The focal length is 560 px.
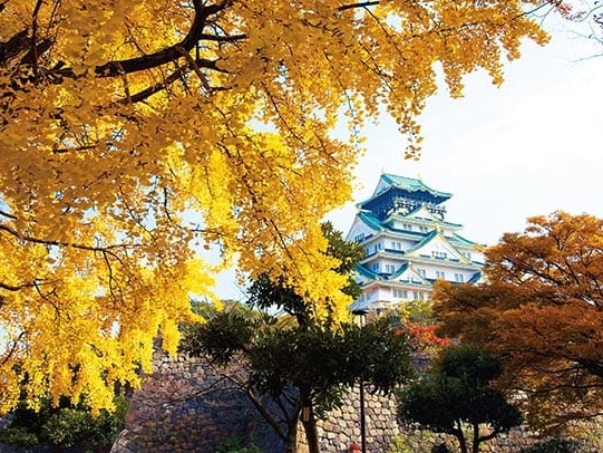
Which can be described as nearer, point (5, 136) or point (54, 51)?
point (5, 136)

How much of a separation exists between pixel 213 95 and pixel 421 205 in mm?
36067

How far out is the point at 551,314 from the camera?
329 inches

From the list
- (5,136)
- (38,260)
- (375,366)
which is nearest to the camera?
(5,136)

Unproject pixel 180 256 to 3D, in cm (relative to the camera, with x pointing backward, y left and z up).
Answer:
(-381, 83, -20)

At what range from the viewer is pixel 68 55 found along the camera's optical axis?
209 cm

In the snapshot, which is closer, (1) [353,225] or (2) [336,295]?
(2) [336,295]

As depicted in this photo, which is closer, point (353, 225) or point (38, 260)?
point (38, 260)

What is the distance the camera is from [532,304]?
911cm

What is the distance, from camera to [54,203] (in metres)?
2.15

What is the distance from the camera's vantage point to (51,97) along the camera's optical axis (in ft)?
7.85

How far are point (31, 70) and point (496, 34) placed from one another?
2642mm

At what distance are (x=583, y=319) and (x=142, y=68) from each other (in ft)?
24.5

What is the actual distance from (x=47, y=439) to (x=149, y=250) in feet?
32.9

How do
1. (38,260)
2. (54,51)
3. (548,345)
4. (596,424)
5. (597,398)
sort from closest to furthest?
1. (54,51)
2. (38,260)
3. (548,345)
4. (597,398)
5. (596,424)

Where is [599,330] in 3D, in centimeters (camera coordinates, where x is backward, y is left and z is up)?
(-806, -428, -150)

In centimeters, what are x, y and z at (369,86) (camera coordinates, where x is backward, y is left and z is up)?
(-350, -42, 87)

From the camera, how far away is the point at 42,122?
2.29 metres

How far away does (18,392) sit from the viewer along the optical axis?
5848 millimetres

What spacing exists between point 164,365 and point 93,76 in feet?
36.7

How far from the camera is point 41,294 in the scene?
4.95 m

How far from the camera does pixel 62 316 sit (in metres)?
5.18

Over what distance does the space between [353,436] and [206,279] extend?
264 inches
